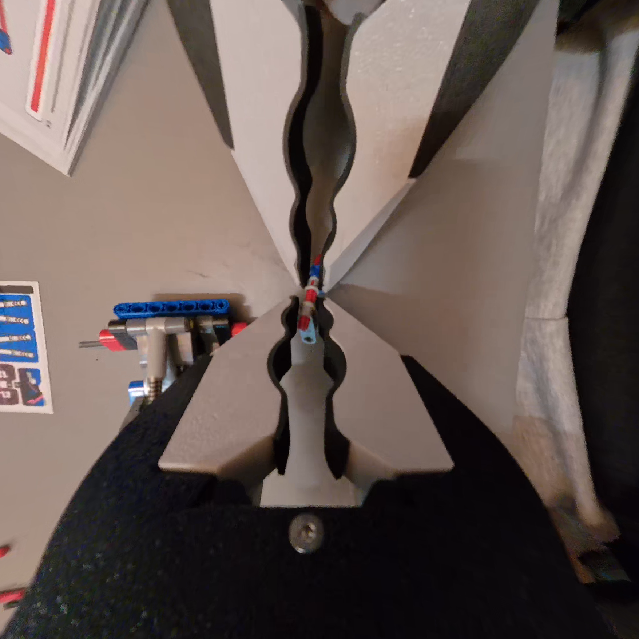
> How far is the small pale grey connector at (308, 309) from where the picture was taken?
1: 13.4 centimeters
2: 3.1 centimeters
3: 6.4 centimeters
1
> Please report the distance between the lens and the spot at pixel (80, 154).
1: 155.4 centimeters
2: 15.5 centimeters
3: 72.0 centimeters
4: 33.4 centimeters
2
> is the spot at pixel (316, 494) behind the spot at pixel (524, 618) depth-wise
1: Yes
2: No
1
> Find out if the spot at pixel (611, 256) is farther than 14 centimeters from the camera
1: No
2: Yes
2
